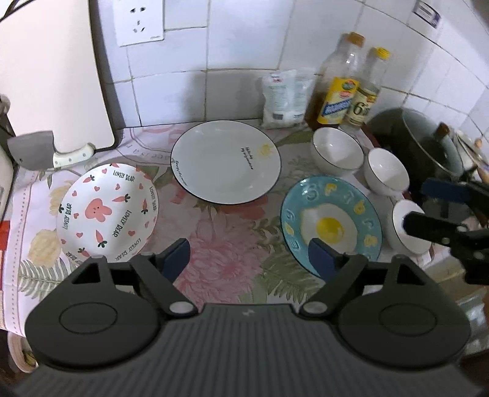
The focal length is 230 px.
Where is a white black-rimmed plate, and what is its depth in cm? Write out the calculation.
Pixel: (225, 162)
Edges: (170, 162), (281, 162)
Apparent size = 281 - 170 = 111 px
Real size ≈ 19.7 cm
Depth = focal length × real size / apparent size = 230 × 19.7 / 111 = 40.8 cm
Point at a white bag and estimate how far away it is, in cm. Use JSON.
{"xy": [286, 98], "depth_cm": 44.5}
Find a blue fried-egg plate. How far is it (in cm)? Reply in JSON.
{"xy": [332, 223], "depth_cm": 38.9}
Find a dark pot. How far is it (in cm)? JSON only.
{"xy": [428, 147], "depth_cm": 43.4}
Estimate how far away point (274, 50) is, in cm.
38.3
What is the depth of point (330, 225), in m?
0.387
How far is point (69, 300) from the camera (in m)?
0.051
